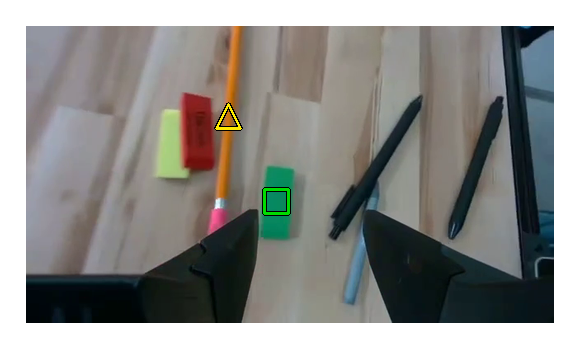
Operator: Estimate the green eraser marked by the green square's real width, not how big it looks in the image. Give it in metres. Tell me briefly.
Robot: It's about 0.022 m across.
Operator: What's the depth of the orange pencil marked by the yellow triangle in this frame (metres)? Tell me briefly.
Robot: Approximately 0.189 m.
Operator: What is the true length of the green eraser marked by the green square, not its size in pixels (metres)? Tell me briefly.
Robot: It measures roughly 0.051 m.
